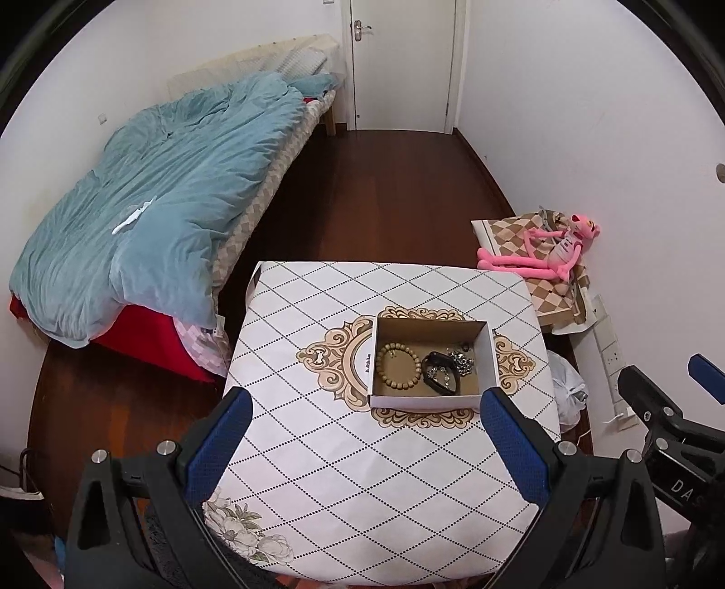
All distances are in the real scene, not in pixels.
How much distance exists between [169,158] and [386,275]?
3.344 ft

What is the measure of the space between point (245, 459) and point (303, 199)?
1414 mm

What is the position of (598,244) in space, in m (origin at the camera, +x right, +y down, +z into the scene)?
(0.774, -0.207, 0.659)

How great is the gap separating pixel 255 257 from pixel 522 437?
130.2 cm

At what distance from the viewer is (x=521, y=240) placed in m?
0.91

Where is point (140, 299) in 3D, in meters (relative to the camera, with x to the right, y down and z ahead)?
(-0.443, -0.015, 0.417)

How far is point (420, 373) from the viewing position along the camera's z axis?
0.42 metres

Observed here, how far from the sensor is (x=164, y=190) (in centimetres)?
61.3

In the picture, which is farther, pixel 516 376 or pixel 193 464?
pixel 516 376

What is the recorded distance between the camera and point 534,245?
0.90m

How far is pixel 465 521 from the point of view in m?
0.29

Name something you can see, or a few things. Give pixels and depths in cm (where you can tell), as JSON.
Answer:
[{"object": "table", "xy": [317, 453], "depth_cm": 36.3}, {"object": "cardboard box", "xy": [492, 363], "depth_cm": 36.7}, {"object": "black band", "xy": [442, 374]}, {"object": "silver chain", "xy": [462, 358]}, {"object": "wooden bead bracelet", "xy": [398, 366]}]

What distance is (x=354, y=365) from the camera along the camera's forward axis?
44.4cm

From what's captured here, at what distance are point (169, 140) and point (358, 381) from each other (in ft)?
5.32

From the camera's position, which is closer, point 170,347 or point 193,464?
point 193,464

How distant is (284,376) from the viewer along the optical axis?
433 millimetres

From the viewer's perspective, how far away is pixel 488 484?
0.32 meters

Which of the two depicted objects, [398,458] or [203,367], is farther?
[203,367]
